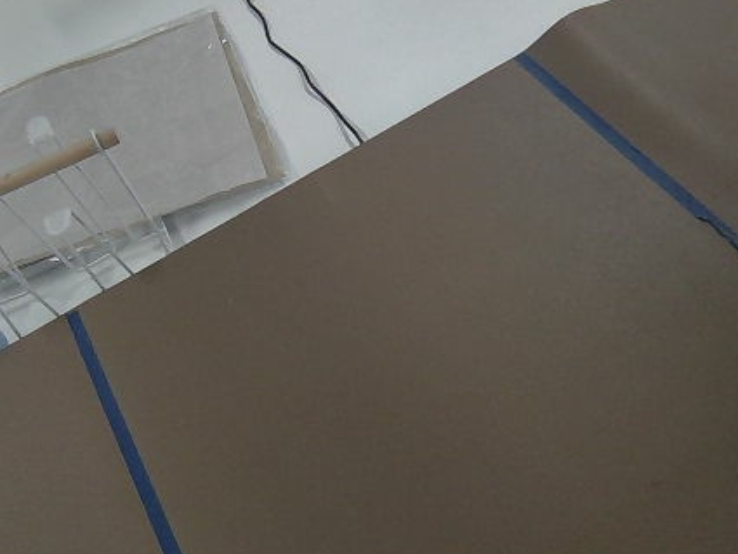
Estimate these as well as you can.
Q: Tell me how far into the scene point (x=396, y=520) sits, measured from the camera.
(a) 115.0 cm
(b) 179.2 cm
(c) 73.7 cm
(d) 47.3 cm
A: (d)
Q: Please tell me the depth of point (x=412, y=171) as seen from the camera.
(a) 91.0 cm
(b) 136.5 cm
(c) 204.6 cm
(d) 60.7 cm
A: (d)
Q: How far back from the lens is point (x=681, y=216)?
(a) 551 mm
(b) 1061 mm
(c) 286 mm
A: (a)
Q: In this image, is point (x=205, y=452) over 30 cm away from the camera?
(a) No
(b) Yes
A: (b)
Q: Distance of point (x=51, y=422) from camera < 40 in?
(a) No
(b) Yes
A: (b)
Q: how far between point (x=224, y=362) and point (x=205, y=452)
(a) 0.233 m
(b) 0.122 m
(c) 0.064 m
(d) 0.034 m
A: (c)
